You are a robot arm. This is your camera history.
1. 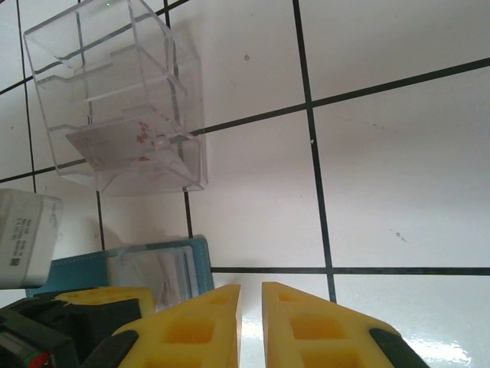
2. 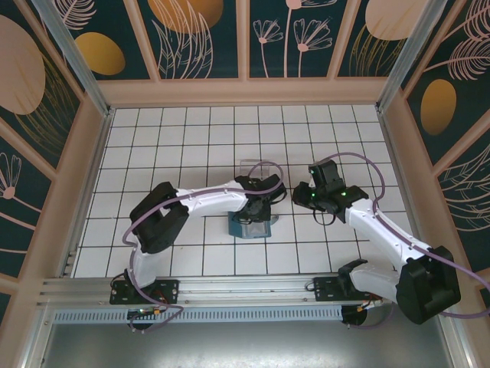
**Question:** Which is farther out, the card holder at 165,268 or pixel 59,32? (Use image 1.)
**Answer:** Pixel 59,32

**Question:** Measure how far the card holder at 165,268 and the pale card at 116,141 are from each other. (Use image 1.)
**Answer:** Approx. 101 millimetres

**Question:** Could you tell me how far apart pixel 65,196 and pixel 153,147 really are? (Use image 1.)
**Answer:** Approx. 153 millimetres

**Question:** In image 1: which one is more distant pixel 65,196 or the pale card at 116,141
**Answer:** Pixel 65,196

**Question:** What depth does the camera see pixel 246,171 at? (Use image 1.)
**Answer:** Approx. 204 millimetres

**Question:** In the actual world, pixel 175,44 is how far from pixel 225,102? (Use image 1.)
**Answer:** Approx. 66 millimetres

